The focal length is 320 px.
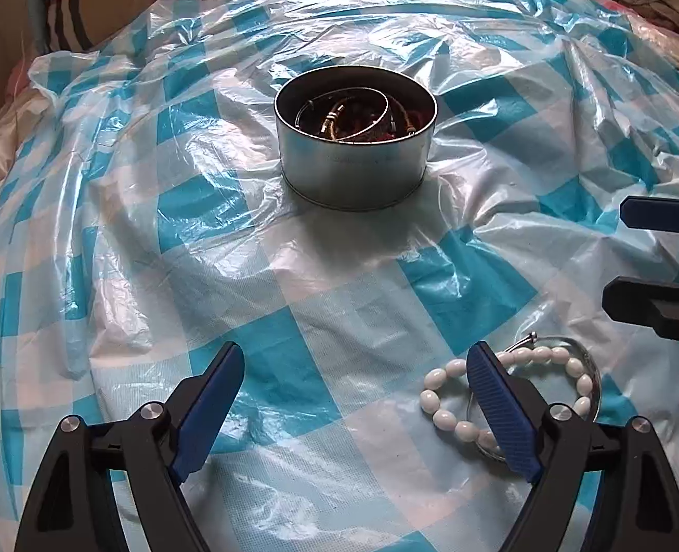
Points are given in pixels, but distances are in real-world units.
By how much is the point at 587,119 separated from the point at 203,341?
12.72 inches

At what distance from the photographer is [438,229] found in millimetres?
167

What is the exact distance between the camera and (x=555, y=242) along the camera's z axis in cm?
15.0

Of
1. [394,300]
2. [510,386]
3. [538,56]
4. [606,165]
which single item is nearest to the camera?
[510,386]

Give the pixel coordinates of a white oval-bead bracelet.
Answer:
(446,402)

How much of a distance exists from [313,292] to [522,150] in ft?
0.573

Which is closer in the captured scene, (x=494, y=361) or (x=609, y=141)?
(x=494, y=361)

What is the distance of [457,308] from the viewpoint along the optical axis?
142 millimetres

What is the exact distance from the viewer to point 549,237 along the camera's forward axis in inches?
5.98

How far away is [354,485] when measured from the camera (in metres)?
0.099

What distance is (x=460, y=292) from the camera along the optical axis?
145mm

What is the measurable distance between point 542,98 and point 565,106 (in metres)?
0.020

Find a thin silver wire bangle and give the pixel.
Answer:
(587, 356)

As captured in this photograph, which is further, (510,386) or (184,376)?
(184,376)

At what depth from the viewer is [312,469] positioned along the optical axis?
0.344 feet

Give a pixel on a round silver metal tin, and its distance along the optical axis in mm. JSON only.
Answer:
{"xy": [355, 150], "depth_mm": 148}

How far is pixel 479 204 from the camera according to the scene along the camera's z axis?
6.80 inches

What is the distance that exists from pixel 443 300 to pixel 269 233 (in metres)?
0.097

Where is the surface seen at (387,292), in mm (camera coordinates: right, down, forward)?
(22, 8, 150)

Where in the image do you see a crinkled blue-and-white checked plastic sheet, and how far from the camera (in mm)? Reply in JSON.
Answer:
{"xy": [147, 212], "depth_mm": 175}

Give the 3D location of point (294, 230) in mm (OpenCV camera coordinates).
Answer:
(-25, -24, 172)
